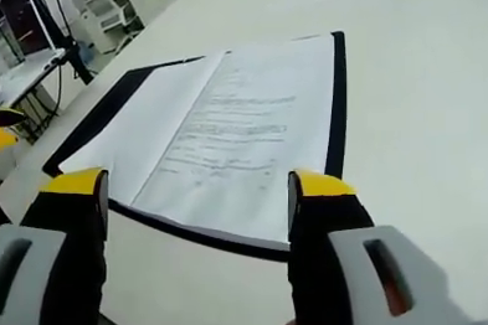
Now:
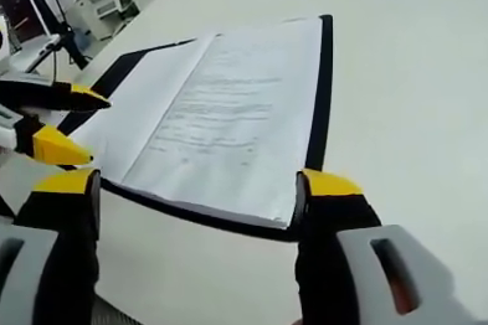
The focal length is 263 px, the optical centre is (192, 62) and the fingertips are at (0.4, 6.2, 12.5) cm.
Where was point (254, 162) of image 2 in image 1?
[271, 186]
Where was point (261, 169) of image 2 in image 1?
[278, 193]
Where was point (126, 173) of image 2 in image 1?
[136, 195]
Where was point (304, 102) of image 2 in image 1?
[320, 122]
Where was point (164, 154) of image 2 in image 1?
[176, 176]
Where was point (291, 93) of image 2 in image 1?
[306, 113]
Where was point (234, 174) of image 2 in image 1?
[250, 198]
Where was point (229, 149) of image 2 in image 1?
[244, 172]
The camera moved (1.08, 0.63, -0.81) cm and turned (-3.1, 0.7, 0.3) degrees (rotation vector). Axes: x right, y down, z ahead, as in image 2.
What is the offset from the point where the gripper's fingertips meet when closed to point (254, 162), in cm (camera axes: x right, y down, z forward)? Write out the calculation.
In image 1: (271, 186)
Lens distortion: too large to triangulate
Estimated depth ≈ 21.3 cm
Right of the camera ≈ 5.3 cm
Down from the camera ≈ 8.8 cm
From the fingertips = (right, down, depth) - fingertips = (5.3, 8.8, 21.3) - (0.4, 6.2, 12.5) = (4.9, 2.6, 8.8) cm
Would closing now pinch that exact spot? no
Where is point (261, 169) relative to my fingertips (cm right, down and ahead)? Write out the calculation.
In image 1: (278, 193)
Lens distortion: too large to triangulate
Estimated depth ≈ 20.4 cm
Right of the camera ≈ 5.8 cm
Down from the camera ≈ 9.1 cm
From the fingertips = (right, down, depth) - fingertips = (5.8, 9.1, 20.4) - (0.4, 6.2, 12.5) = (5.4, 2.9, 7.9) cm
Would closing now pinch that exact spot? no
